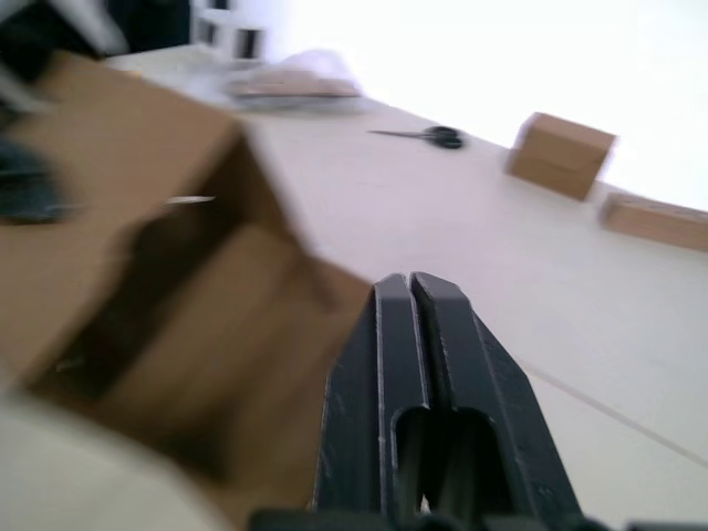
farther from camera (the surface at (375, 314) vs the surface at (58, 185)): surface at (58, 185)
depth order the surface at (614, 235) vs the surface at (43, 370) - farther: surface at (614, 235)
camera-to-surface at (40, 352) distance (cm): 9.7
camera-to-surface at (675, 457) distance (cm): 25.2
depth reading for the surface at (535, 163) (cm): 53.1
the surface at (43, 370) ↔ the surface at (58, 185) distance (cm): 5.6
